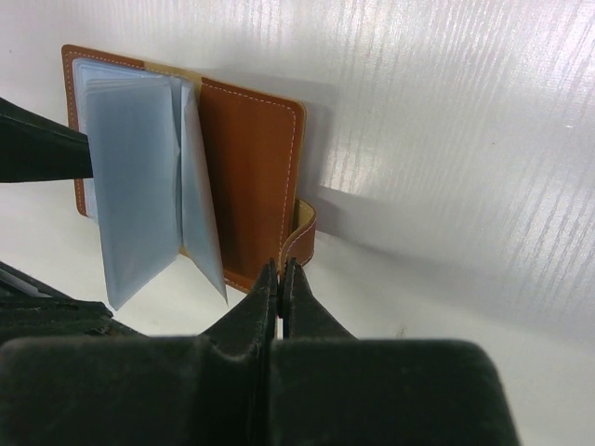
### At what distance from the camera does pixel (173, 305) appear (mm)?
243 mm

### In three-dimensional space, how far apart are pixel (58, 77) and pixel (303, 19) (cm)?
16.3 cm

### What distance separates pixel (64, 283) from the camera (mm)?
292 mm

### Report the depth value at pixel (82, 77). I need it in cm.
19.5 cm

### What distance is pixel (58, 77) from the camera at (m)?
0.218 m

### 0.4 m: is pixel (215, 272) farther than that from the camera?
no

